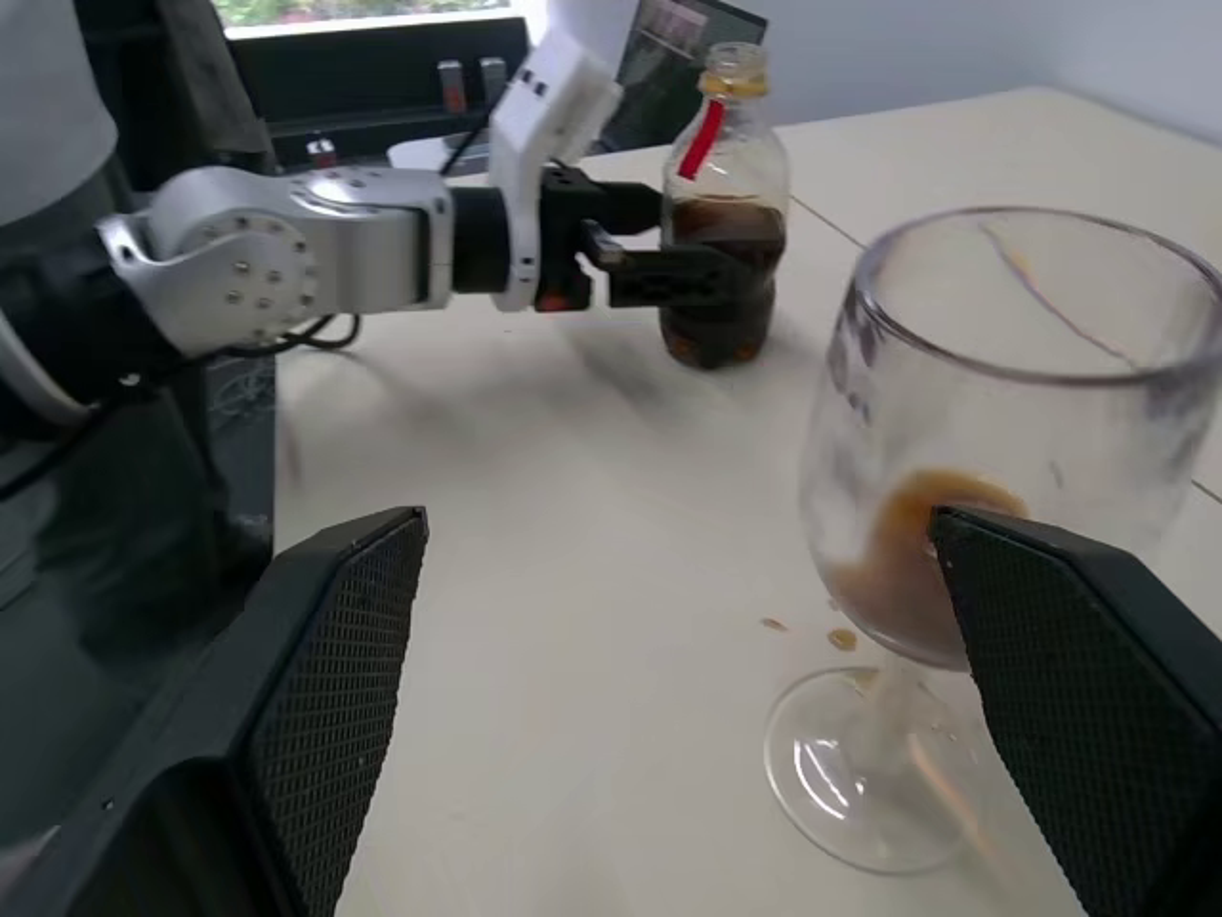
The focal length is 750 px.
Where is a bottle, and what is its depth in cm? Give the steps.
Location: (728, 170)
Edge pixels: (719, 368), (732, 42)
Size in pixels = √((732 - 719)² + (368 - 42)²) = 326 px
Physical size ≈ 15.4 cm
Depth = focal length × physical size / size in pixels = 750 × 15.4 / 326 = 35.4 cm
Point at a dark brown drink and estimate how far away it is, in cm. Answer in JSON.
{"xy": [718, 335], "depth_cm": 38.8}
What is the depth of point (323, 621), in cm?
6.9
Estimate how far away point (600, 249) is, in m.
0.337
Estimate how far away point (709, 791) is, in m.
0.229
